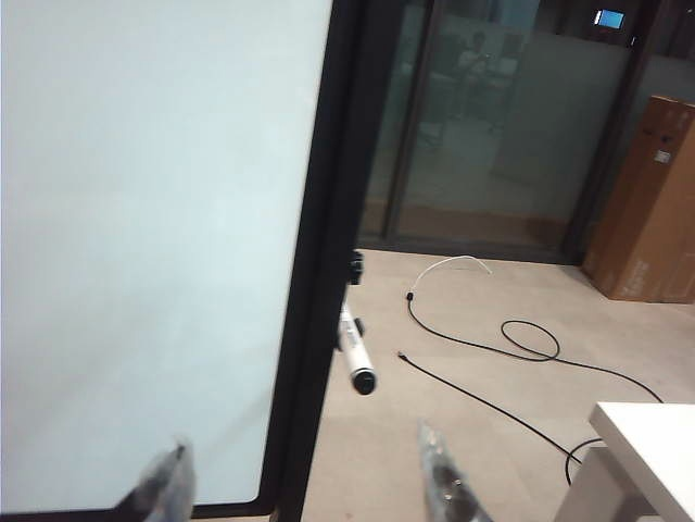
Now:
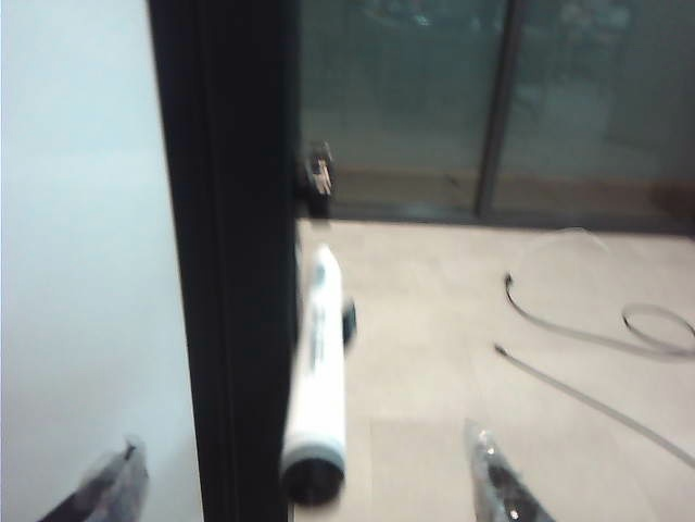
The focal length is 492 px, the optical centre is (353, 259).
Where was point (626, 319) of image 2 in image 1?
[503, 331]
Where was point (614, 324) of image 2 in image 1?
[494, 335]
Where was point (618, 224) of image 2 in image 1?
[500, 250]
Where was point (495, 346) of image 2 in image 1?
[398, 353]
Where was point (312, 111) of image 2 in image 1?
hidden
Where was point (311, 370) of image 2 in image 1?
[352, 347]
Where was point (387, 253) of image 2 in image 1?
hidden
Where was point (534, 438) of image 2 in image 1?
[429, 429]
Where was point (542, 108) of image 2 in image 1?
[441, 148]
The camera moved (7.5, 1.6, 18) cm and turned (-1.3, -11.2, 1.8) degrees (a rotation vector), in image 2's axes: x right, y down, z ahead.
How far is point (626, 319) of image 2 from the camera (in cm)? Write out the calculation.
In image 1: (503, 331)
Lens distortion: small
Corrected for the turn = (503, 331) rotated by (1.3, 11.2, -1.8) degrees = (618, 319)
Shift in x = 618 - 626 = -8 px, too small to triangulate
Depth by eye ≈ 170.9 cm
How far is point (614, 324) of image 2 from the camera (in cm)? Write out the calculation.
In image 1: (494, 335)
Lens distortion: small
Corrected for the turn = (494, 335) rotated by (1.3, 11.2, -1.8) degrees = (607, 323)
Shift in x = 607 - 614 = -7 px, too small to triangulate
Depth by eye ≈ 167.4 cm
